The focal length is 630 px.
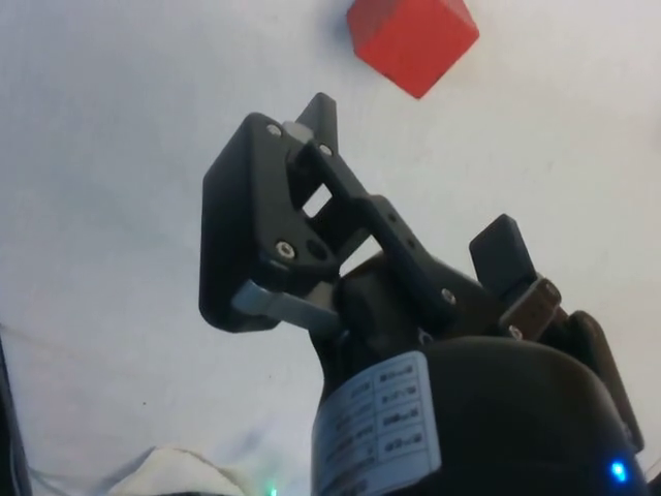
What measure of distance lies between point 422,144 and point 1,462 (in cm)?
59.4

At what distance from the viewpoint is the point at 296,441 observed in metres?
0.713

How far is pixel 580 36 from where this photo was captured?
40.0 centimetres

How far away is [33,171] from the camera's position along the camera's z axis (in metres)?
0.434

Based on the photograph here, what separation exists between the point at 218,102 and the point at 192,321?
0.223 meters

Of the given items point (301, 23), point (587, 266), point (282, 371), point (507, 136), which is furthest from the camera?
point (282, 371)

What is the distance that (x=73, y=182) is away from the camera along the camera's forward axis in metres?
0.443

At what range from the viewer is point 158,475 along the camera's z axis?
0.722 meters

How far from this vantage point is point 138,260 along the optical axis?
501 millimetres

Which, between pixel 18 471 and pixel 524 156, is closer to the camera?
pixel 524 156

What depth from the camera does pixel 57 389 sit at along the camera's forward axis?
0.611 m

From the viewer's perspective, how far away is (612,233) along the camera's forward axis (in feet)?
1.733

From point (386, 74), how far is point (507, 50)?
0.338 ft

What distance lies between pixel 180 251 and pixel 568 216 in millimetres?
313

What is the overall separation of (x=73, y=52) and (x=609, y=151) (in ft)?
1.220

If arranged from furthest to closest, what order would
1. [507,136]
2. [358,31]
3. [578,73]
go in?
[507,136] → [578,73] → [358,31]

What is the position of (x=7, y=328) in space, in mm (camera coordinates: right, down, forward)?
(-278, 59, 543)

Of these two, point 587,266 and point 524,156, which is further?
point 587,266

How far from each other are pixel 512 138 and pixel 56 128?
1.020 ft

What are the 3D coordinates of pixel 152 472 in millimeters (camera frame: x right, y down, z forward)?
(-204, 242, 718)

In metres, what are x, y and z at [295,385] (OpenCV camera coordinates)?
(-0.037, 0.130, 0.643)

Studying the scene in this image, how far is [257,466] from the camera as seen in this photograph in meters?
0.719

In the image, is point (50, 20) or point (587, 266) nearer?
point (50, 20)
